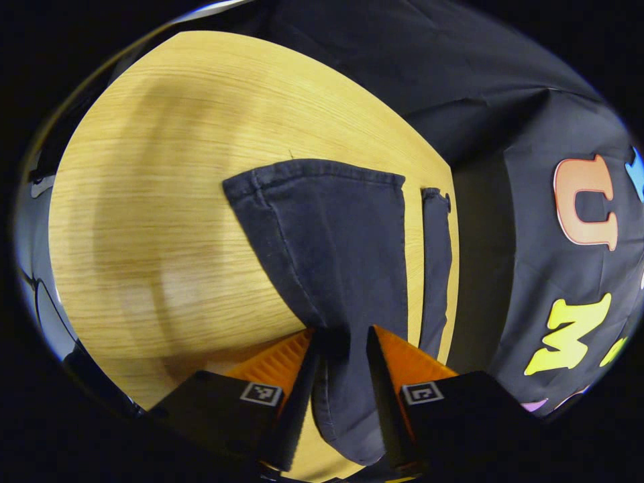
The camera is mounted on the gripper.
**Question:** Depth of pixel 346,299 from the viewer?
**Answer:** 147 mm.

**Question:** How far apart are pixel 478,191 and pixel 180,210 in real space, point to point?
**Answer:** About 654 mm.

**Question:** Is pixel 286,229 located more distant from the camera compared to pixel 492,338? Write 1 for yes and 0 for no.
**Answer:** 0

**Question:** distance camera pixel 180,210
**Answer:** I'd say 80 mm.

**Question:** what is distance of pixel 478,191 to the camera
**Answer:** Maybe 473 mm.

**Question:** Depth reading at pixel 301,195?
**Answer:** I'd estimate 120 mm.

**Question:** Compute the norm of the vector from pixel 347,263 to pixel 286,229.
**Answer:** About 60 mm, straight-line.

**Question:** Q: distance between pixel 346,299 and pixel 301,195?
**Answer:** Around 87 mm.

